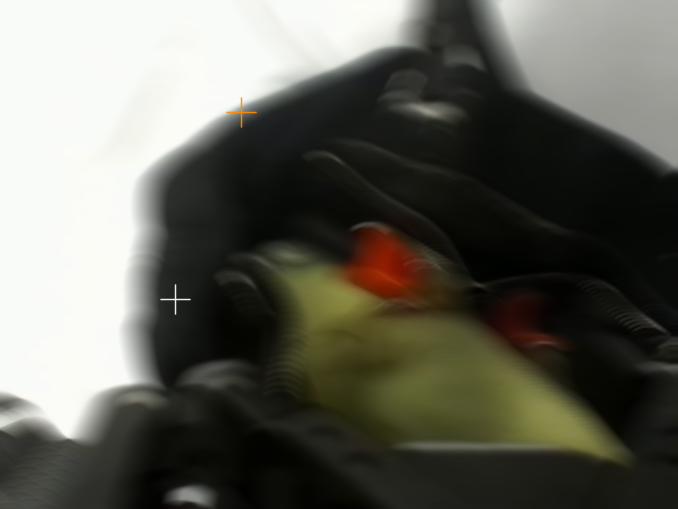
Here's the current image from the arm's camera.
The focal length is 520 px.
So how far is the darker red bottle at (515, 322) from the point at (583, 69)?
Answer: Roughly 129 mm.
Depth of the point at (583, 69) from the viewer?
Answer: Roughly 259 mm.
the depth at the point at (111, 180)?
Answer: Roughly 311 mm.
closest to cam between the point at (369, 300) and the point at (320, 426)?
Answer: The point at (320, 426).
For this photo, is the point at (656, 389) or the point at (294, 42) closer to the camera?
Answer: The point at (656, 389).
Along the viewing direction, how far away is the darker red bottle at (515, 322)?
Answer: Roughly 246 mm.
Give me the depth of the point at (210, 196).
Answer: Roughly 157 mm.
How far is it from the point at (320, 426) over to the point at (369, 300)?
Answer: Roughly 176 mm.
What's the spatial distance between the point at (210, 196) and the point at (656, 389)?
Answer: Roughly 125 mm.
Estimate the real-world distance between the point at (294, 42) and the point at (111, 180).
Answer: Roughly 139 mm.
